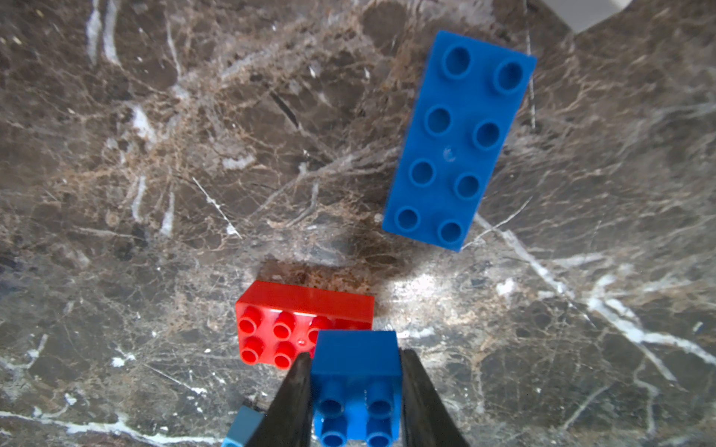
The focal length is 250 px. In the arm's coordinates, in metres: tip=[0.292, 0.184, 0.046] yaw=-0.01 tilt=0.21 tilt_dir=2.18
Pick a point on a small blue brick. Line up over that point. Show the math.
Small blue brick: at (355, 402)
Spot straight below the gripper: (358, 365)
Offset right in the picture ≈ 0.001 m
Offset up in the picture ≈ -0.003 m
Picture right, in the arm's axes = (cos(yaw), sin(yaw)) = (cos(-0.01), sin(-0.01)) = (1.000, -0.010)
Picture up, in the arm's axes = (-sin(yaw), cos(yaw)) = (0.010, 1.000)
Move = offset right × picture right + offset up × picture up = 0.001 × (1.000, -0.010) + (-0.003) × (0.010, 1.000) = (0.001, -0.003) m
Goal = tip + move = (0.292, 0.184) + (0.001, -0.003) = (0.293, 0.181) m
Length of the move = √(0.001² + (-0.003)²) = 0.003 m
Lined up to begin with (within 0.02 m)? 0.003 < 0.02, so yes
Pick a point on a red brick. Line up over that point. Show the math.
Red brick: at (279, 333)
Spot straight below the gripper: (358, 365)
Offset right in the picture ≈ -0.039 m
Offset up in the picture ≈ -0.002 m
Picture right, in the arm's axes = (cos(yaw), sin(yaw)) = (cos(-0.01), sin(-0.01)) = (1.000, -0.010)
Picture up, in the arm's axes = (-sin(yaw), cos(yaw)) = (0.010, 1.000)
Move = offset right × picture right + offset up × picture up = -0.039 × (1.000, -0.010) + (-0.002) × (0.010, 1.000) = (-0.039, -0.002) m
Goal = tip + move = (0.292, 0.184) + (-0.039, -0.002) = (0.253, 0.182) m
Length of the move = √((-0.039)² + (-0.002)²) = 0.039 m
Lined up to begin with (within 0.02 m)? 0.039 ≥ 0.02, so no
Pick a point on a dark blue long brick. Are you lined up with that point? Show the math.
Dark blue long brick: at (458, 143)
Spot straight below the gripper: (358, 365)
Offset right in the picture ≈ 0.032 m
Offset up in the picture ≈ 0.076 m
Picture right, in the arm's axes = (cos(yaw), sin(yaw)) = (cos(-0.01), sin(-0.01)) = (1.000, -0.010)
Picture up, in the arm's axes = (-sin(yaw), cos(yaw)) = (0.010, 1.000)
Move = offset right × picture right + offset up × picture up = 0.032 × (1.000, -0.010) + 0.076 × (0.010, 1.000) = (0.033, 0.076) m
Goal = tip + move = (0.292, 0.184) + (0.033, 0.076) = (0.325, 0.260) m
Length of the move = √(0.033² + 0.076²) = 0.083 m
Lined up (within 0.02 m)? 0.083 ≥ 0.02, so no
